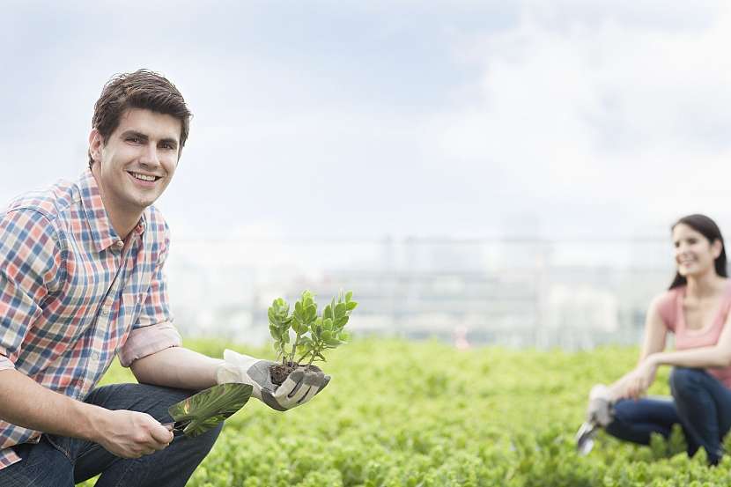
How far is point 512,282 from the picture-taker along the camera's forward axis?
12.8 meters

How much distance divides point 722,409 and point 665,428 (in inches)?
18.2

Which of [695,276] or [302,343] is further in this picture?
[695,276]

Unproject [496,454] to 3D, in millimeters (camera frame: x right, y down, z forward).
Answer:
(687, 1110, 4492)

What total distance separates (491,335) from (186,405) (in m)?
10.3

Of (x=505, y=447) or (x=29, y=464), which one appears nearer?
(x=29, y=464)

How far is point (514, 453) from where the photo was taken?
183 inches

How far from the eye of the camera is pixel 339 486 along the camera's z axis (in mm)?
3521

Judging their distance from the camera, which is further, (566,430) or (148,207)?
(566,430)

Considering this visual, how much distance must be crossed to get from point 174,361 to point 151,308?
0.21 m

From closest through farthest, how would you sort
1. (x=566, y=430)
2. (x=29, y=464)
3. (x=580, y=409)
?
1. (x=29, y=464)
2. (x=566, y=430)
3. (x=580, y=409)

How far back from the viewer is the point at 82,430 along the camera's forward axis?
91.0 inches

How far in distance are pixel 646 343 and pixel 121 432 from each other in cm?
333

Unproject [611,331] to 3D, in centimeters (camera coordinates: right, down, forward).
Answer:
(362, 130, 1259)

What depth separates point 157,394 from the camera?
106 inches

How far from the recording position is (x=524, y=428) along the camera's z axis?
5.60m

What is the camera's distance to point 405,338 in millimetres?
11664

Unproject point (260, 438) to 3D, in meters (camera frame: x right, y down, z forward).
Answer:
(-0.63, 1.16, 5.09)

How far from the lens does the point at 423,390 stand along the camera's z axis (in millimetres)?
7562

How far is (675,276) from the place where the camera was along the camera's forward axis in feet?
15.6

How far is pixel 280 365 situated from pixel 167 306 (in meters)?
0.57

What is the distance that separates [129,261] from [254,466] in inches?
58.4

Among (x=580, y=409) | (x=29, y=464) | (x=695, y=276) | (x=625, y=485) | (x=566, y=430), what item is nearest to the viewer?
(x=29, y=464)
